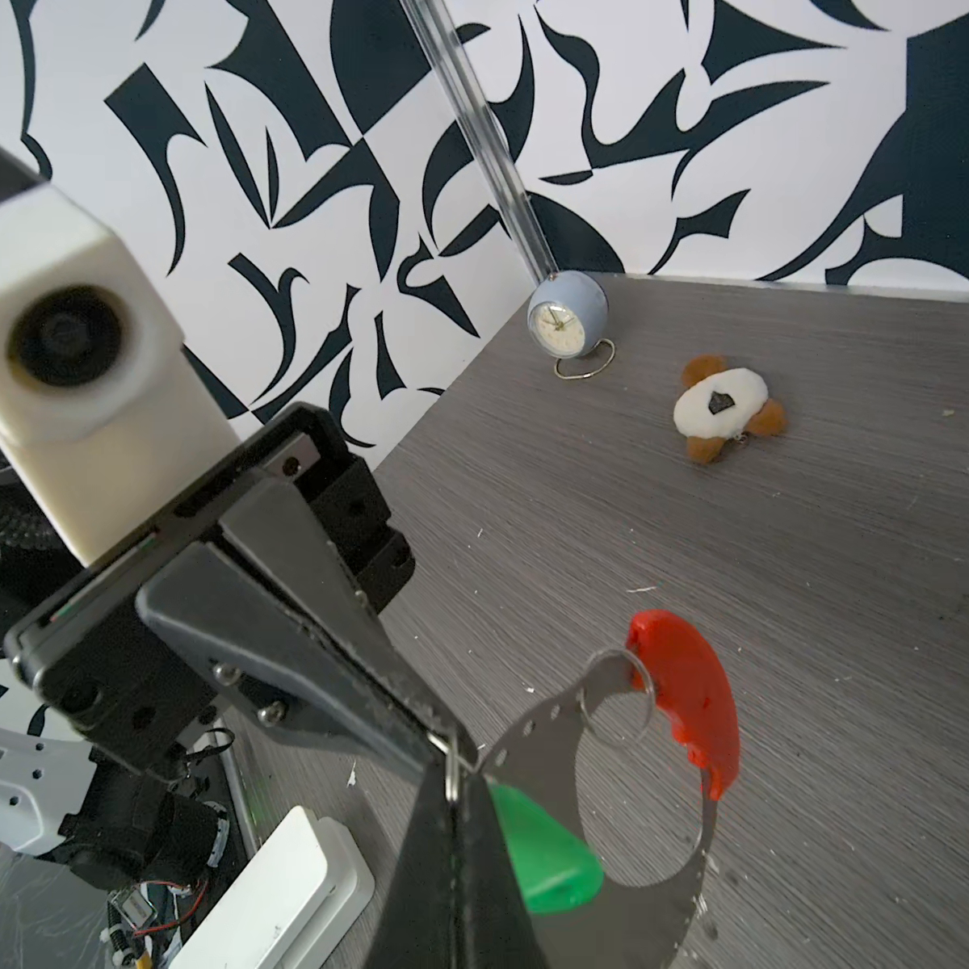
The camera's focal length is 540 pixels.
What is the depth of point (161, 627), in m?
0.124
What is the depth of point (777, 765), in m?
0.322
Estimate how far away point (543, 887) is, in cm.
10.1
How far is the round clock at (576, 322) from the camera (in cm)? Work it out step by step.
True size ~ 8.7 cm
Opposite edges: (540, 345), (607, 304)
Size in pixels = sqrt((607 - 540)**2 + (345 - 304)**2) = 79 px
Distance = focal length * true size / size in pixels = 540 * 8.7 / 79 = 59.5 cm
